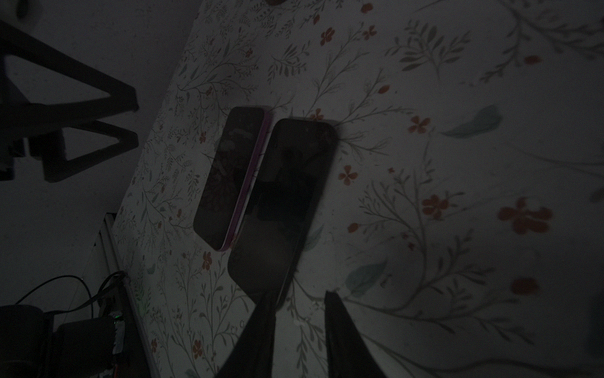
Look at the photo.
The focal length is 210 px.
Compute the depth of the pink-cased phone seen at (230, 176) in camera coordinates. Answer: ~22.7cm
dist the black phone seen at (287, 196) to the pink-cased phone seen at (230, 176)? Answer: ~8.4cm
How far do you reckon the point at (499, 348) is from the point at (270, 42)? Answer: ~31.1cm
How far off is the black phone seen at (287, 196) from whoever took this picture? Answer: ~17.5cm
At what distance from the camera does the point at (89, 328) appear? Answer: ~26.5cm
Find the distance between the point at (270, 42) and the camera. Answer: ~26.0cm
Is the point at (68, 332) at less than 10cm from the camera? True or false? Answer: false
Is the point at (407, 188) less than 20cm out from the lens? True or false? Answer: true
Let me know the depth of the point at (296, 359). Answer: ~14.7cm
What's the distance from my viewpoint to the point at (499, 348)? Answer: ~9.4cm
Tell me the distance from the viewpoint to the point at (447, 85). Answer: ~13.1cm
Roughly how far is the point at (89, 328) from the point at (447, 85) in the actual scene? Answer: ~44.3cm
